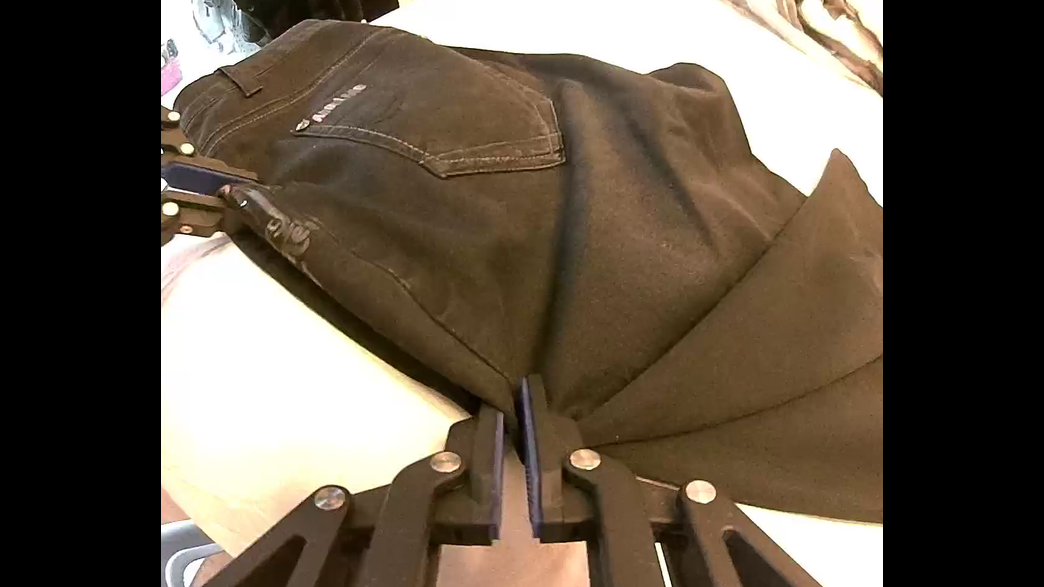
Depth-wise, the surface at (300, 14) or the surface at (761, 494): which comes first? surface at (761, 494)
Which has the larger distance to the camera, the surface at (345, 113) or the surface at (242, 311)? surface at (345, 113)
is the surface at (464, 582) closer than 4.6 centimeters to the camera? No
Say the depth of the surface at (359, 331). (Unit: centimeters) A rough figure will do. 13
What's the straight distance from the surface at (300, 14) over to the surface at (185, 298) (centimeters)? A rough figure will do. 99
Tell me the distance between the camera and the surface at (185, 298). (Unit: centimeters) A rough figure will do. 12
